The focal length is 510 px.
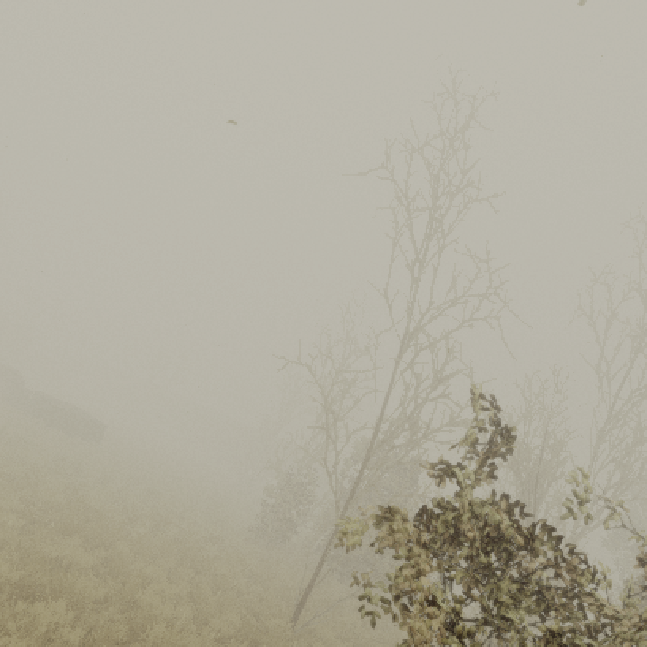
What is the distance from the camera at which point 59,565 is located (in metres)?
10.1

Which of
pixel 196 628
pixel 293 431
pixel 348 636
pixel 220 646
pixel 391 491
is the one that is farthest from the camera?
pixel 293 431

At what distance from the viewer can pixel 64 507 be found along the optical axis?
1315 cm

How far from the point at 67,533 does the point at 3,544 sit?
67.0 inches

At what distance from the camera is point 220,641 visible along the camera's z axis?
31.2 ft

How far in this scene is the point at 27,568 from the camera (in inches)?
324

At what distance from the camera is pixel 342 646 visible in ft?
39.4

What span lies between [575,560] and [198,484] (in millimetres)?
29924

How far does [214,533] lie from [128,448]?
55.7 ft

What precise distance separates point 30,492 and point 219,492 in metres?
18.9

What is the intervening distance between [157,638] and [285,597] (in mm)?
7541

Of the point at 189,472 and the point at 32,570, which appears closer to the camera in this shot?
the point at 32,570

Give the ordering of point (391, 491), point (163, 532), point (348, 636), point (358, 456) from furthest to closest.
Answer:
point (358, 456) → point (391, 491) → point (163, 532) → point (348, 636)

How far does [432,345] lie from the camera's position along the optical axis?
12.4m

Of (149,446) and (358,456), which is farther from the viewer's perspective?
(149,446)

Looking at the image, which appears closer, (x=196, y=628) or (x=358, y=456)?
(x=196, y=628)

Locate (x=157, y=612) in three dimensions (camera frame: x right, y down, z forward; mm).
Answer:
(-2839, 5098, 8979)

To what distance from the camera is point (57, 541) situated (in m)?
10.8

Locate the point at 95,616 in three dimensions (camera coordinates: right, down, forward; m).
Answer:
(-3.56, 4.70, 8.30)

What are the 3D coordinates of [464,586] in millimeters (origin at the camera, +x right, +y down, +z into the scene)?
(1423, 2639, 4788)
